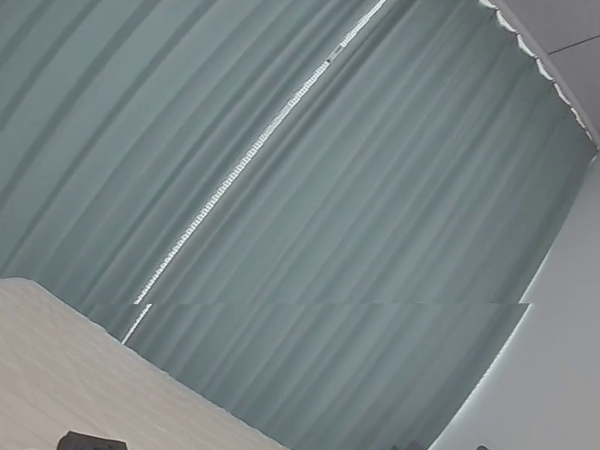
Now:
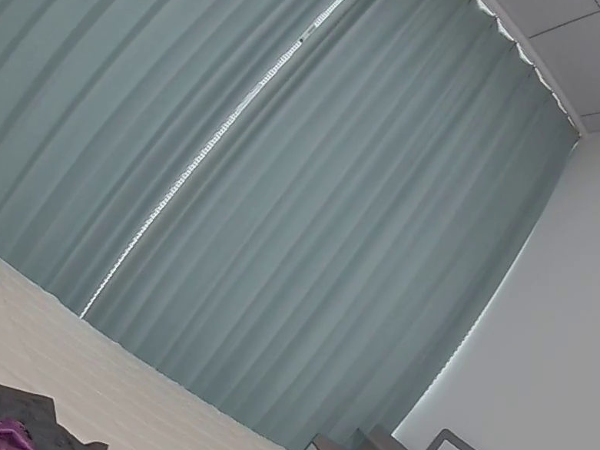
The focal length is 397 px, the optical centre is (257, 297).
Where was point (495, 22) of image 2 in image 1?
[516, 39]
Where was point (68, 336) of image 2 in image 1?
[122, 370]
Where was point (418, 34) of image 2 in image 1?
[443, 53]
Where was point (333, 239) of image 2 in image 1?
[367, 261]
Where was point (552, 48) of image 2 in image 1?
[572, 65]
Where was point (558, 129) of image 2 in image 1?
[577, 143]
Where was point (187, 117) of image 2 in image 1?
[222, 143]
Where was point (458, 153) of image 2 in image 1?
[485, 171]
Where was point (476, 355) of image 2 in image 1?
[507, 370]
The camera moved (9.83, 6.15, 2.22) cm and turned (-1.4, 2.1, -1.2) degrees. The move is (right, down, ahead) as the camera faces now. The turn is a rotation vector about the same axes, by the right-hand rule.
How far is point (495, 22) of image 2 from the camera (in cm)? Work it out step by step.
Match in image 1: (516, 39)
Lens distortion: too large to triangulate
Depth by eye ≈ 175.5 cm
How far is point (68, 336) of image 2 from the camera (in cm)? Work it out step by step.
Match in image 1: (122, 370)
Lens distortion: too large to triangulate
Depth by eye ≈ 107.9 cm
